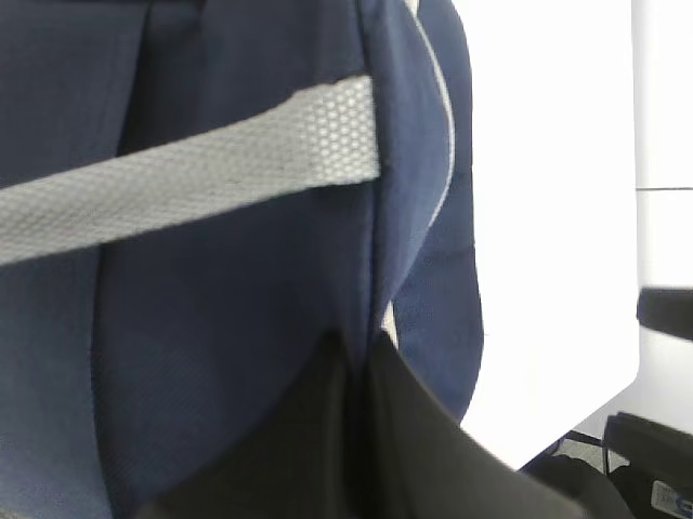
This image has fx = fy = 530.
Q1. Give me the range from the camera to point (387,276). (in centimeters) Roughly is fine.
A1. That's 11 cm.

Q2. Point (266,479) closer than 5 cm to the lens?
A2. No.

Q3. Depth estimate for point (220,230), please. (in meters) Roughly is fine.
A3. Depth: 0.12 m.

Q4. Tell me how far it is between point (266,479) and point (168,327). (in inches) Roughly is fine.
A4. Close to 3 in.

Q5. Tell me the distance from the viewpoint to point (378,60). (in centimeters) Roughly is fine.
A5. I'd estimate 11 cm.

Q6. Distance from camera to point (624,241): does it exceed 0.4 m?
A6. Yes.

